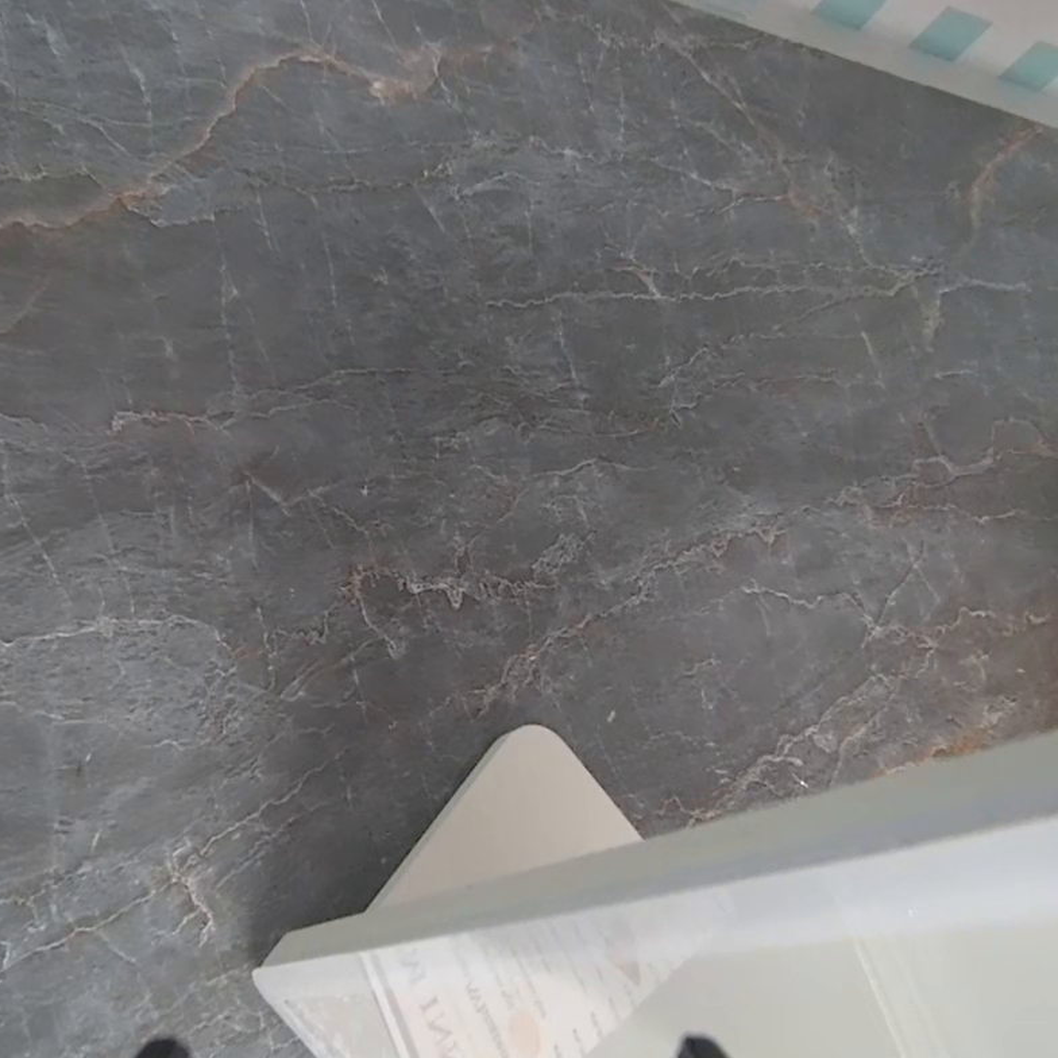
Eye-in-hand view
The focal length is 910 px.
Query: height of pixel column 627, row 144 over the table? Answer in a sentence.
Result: Relative to the table, the height of pixel column 627, row 144 is 0 millimetres.
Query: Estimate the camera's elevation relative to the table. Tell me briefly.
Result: The camera is 256 millimetres above the table.
